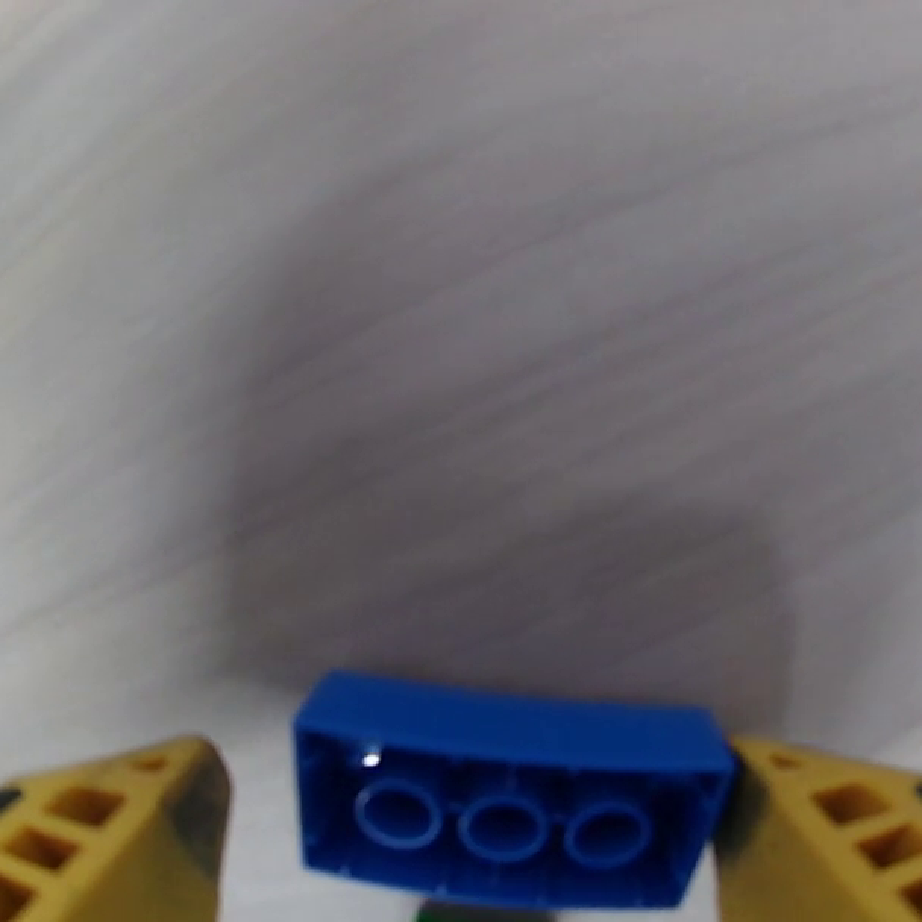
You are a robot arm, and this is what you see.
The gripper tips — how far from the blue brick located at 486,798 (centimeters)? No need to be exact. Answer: 1 cm.
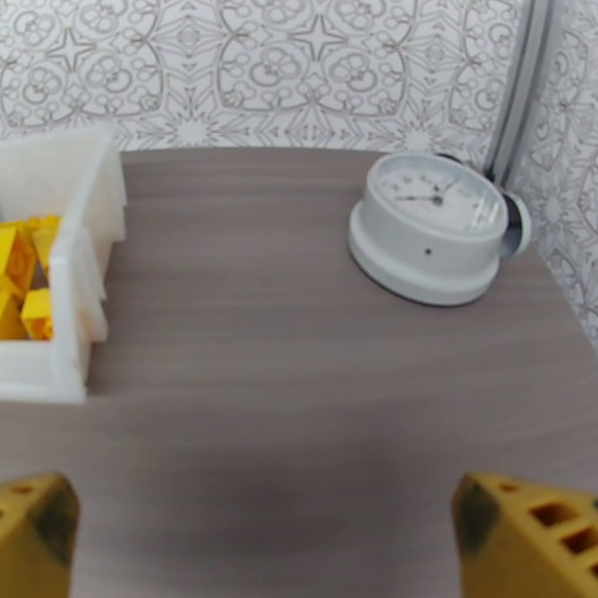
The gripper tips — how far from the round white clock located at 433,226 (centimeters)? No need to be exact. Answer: 20 cm.
